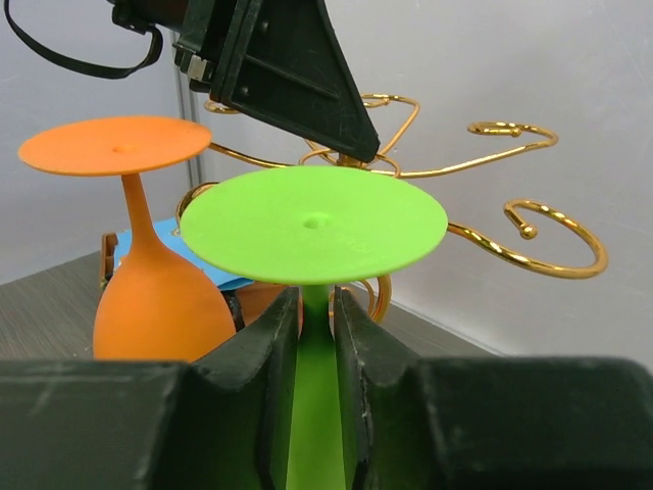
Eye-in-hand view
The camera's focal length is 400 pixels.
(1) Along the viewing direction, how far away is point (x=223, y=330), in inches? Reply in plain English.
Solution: Along the camera's viewing axis, point (x=223, y=330) is 8.9 inches out.
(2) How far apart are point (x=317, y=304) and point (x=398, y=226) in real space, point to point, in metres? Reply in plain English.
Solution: The segment joining point (x=317, y=304) and point (x=398, y=226) has a length of 0.035 metres.
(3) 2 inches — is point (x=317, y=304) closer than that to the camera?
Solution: no
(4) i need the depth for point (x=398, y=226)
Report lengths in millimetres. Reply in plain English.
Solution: The distance from the camera to point (x=398, y=226) is 113 millimetres.
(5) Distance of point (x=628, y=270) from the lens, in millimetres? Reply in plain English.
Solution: Along the camera's viewing axis, point (x=628, y=270) is 440 millimetres out.
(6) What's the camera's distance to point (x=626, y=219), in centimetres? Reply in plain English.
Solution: Point (x=626, y=219) lies at roughly 42.5 centimetres from the camera.
